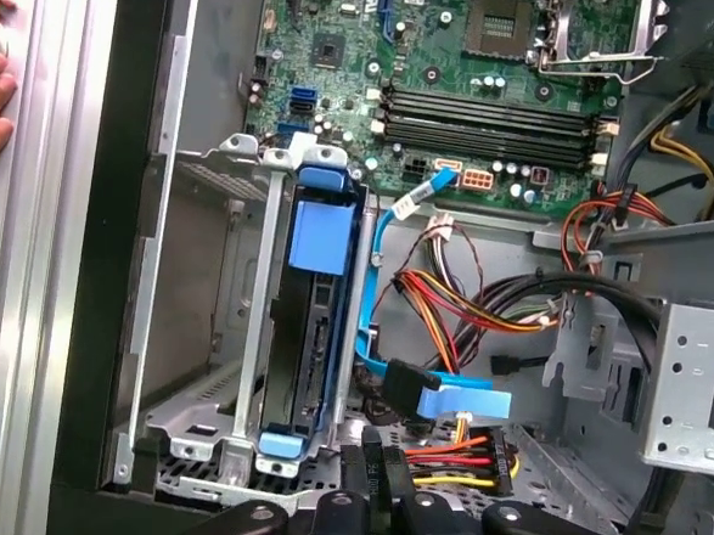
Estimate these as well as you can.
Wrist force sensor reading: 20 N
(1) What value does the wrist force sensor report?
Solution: 20 N
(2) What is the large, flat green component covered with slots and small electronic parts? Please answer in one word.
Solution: Motherboard
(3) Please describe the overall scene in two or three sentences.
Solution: An open metal computer case reveals a green circuit board at the top and a drive bay with blue plastic parts below it. A bright blue cable and bundles of multicoloured wires run through the interior. The black jaws of a gripper are visible at the bottom edge, and a person's fingertips appear at the left edge.
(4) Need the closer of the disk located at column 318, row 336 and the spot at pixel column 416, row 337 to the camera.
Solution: the disk located at column 318, row 336
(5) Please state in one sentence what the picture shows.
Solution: The picture shows the inside of an open desktop computer case, viewed from above a black gripper.
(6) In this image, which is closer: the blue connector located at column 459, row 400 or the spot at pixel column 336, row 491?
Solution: the spot at pixel column 336, row 491
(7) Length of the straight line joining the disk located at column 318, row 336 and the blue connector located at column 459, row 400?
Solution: about 7.0 centimetres
